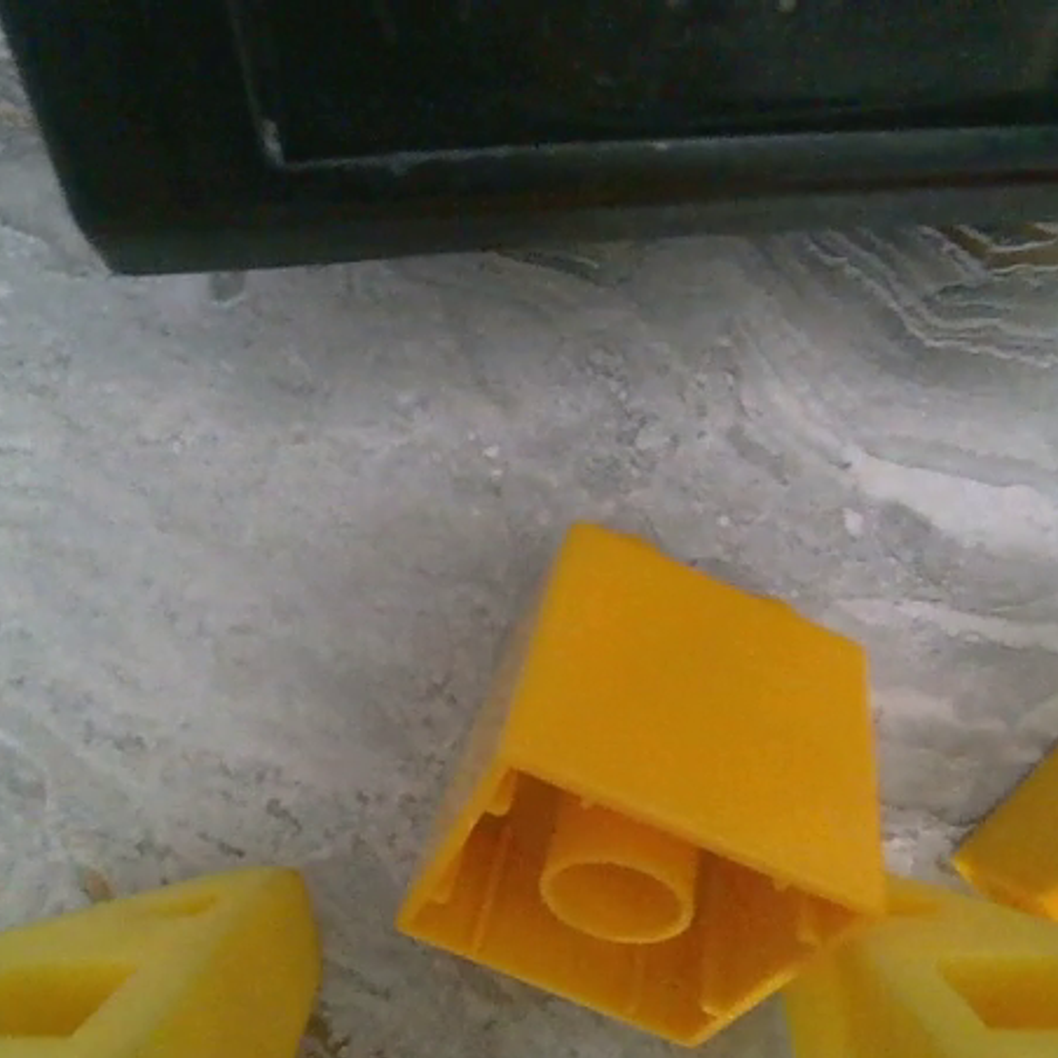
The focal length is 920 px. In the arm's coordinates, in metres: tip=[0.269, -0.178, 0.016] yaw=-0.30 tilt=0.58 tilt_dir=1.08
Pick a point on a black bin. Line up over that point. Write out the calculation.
Black bin: pixel (581, 141)
Where the gripper would land: (534, 908)
Offset right in the image ≈ 0.000 m
Offset up in the image ≈ 0.062 m
Image right, in the arm's axes = (cos(yaw), sin(yaw)) = (cos(-0.30), sin(-0.30)) = (0.955, -0.296)
Image up, in the arm's axes = (-sin(yaw), cos(yaw)) = (0.296, 0.955)
Move = offset right × image right + offset up × image up = 0.000 × (0.955, -0.296) + 0.062 × (0.296, 0.955) = (0.018, 0.059) m
Target = tip + move = (0.269, -0.178) + (0.018, 0.059) = (0.287, -0.119) m
Length of the move = √(0.018² + 0.059²) = 0.062 m
Lined up before moving (within 0.02 m)? 0.062 ≥ 0.02, so no
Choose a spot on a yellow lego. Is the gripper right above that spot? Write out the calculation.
Yellow lego: pixel (698, 705)
Where the gripper would land: (534, 908)
Offset right in the image ≈ 0.011 m
Offset up in the image ≈ 0.021 m
Image right, in the arm's axes = (cos(yaw), sin(yaw)) = (cos(-0.30), sin(-0.30)) = (0.955, -0.296)
Image up, in the arm's axes = (-sin(yaw), cos(yaw)) = (0.296, 0.955)
Move = offset right × image right + offset up × image up = 0.011 × (0.955, -0.296) + 0.021 × (0.296, 0.955) = (0.017, 0.017) m
Target = tip + move = (0.269, -0.178) + (0.017, 0.017) = (0.286, -0.161) m
Length of the move = √(0.017² + 0.017²) = 0.024 m
Lined up (within 0.02 m)? 0.024 ≥ 0.02, so no
